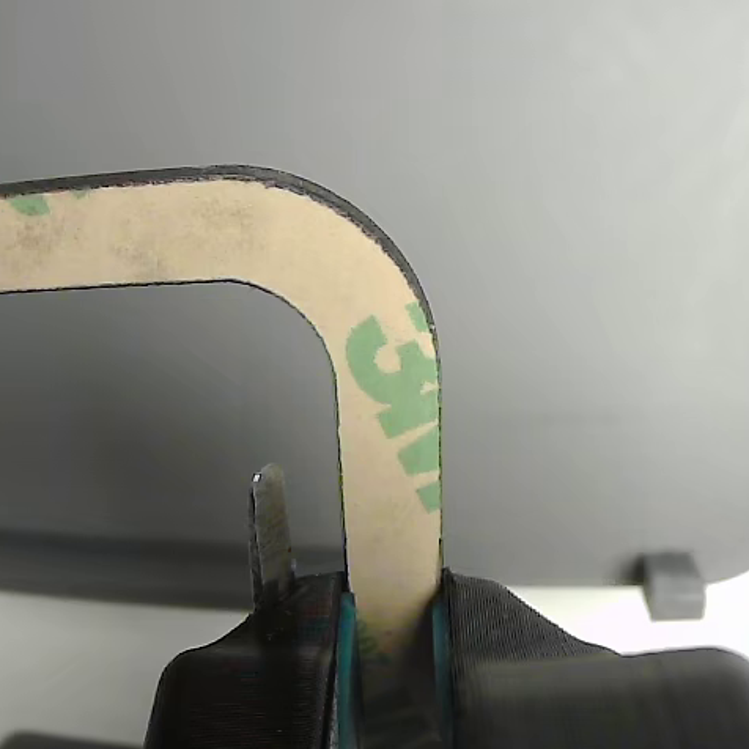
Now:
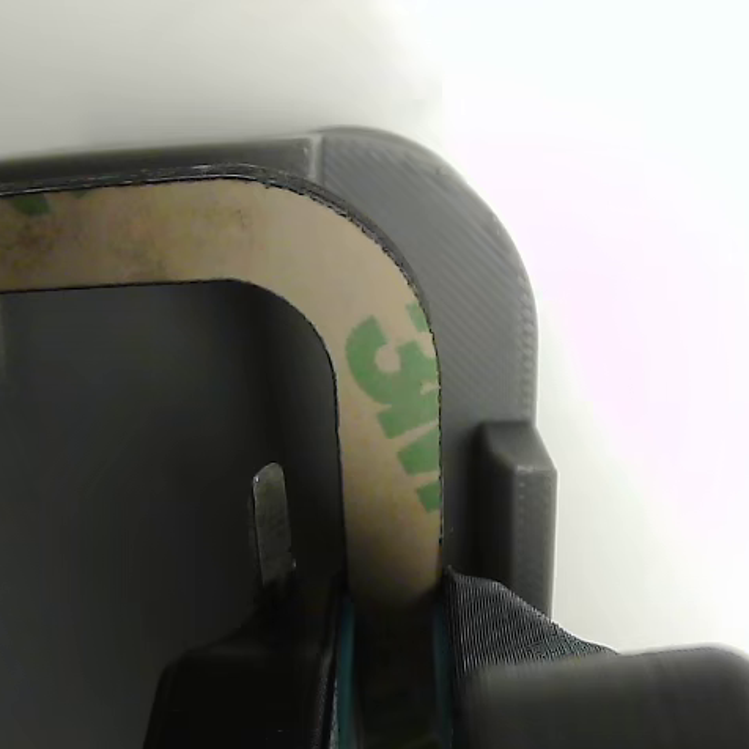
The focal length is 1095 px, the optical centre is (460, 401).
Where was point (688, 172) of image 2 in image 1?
out of view
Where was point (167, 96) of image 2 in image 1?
out of view
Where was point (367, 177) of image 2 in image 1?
out of view
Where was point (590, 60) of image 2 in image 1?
out of view
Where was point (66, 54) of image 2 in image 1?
out of view
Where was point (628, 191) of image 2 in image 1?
out of view
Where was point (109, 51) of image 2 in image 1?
out of view
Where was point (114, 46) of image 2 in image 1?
out of view
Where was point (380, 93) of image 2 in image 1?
out of view
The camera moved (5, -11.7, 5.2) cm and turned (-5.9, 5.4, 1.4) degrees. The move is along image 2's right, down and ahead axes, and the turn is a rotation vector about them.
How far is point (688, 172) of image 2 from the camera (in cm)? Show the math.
In image 1: out of view, so can't triangulate
Depth by eye ≈ 21.1 cm
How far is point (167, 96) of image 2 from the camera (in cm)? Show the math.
In image 1: out of view, so can't triangulate
Depth by eye ≈ 19.9 cm
